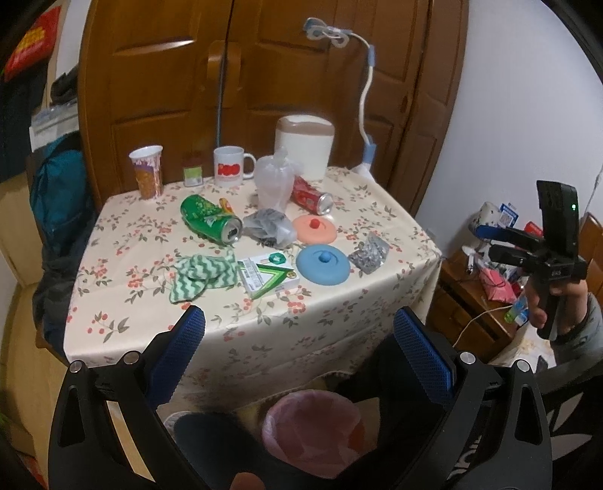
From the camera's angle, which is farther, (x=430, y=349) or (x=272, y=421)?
(x=272, y=421)

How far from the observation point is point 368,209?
60.0 centimetres

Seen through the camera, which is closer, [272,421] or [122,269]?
[122,269]

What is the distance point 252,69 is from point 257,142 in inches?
9.03

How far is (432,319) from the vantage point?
969mm

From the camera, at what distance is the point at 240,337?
307mm

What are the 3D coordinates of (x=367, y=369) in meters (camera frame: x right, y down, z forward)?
(0.229, 0.410, 0.679)

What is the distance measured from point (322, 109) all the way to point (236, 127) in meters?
0.289

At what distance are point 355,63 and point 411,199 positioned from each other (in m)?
0.867

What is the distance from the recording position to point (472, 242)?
1070 mm

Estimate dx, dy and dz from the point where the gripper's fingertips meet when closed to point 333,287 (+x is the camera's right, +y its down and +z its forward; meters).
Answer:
(0.056, 0.032, 0.243)

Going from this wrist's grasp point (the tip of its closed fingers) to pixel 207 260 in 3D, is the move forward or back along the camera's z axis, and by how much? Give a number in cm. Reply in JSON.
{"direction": "forward", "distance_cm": 17.7}

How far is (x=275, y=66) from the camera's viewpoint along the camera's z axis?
19.82 inches

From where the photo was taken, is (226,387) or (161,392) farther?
(226,387)

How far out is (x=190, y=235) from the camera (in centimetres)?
42.3

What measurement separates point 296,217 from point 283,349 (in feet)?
0.932

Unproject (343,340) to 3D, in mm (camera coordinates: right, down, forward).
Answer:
(105, 222, 513)

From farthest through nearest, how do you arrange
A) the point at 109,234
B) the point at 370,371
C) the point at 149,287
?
the point at 370,371, the point at 109,234, the point at 149,287

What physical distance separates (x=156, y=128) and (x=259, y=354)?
59.9cm

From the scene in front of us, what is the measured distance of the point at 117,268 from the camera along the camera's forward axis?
32.3 cm

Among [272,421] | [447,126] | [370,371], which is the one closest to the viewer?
[272,421]

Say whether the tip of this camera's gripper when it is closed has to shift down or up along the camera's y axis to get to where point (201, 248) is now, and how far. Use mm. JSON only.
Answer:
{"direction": "up", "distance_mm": 31}

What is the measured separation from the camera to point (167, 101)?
440 mm

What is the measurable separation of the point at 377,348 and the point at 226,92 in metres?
0.852

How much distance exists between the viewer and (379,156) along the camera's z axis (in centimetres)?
91.5

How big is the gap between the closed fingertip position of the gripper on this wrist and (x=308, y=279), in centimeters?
24.9

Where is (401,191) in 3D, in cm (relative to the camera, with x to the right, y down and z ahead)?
(54.2, -29.5, 112.5)
